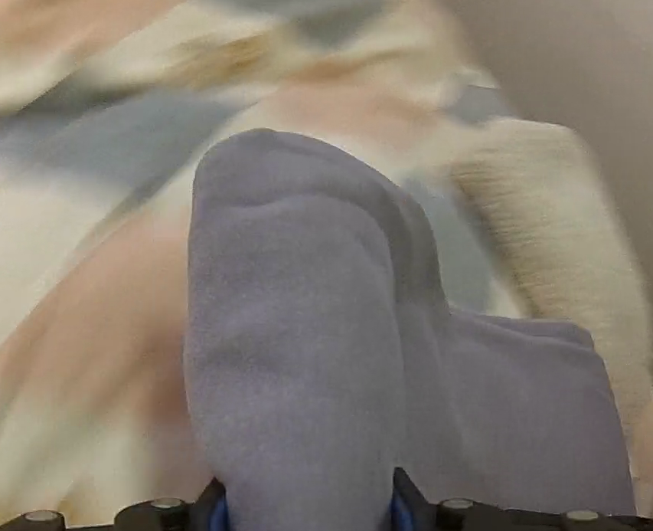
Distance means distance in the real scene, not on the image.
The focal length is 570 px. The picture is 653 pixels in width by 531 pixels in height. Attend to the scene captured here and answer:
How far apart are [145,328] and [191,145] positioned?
5.71 inches

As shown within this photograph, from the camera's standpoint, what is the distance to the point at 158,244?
1.013 feet

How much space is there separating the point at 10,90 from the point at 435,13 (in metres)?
0.531

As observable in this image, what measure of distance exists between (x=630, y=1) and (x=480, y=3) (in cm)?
44.0

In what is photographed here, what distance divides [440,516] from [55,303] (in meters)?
0.209

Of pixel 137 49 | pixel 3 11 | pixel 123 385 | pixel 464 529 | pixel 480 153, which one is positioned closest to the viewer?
pixel 464 529

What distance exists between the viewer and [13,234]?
9.94 inches

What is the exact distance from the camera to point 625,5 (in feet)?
4.039

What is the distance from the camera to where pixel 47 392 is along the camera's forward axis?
0.729 ft

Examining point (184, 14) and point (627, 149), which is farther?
point (627, 149)

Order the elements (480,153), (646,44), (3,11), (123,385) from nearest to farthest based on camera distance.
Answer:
(123,385) < (3,11) < (480,153) < (646,44)

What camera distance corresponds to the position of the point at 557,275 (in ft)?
1.548

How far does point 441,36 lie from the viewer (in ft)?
2.143

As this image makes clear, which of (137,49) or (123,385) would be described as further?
(137,49)

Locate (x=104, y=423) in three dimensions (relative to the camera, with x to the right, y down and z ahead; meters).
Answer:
(-0.098, 0.068, 0.234)

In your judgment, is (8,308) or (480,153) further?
(480,153)

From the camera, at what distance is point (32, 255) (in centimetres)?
25.1

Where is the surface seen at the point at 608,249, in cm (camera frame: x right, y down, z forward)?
(28.6, -2.3, 53.6)

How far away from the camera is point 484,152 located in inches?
19.44

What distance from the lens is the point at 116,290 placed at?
0.272m

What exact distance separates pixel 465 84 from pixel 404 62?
4.87 inches

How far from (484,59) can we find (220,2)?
1275 millimetres

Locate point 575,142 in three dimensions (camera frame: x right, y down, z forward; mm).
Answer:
(289, -150, 621)
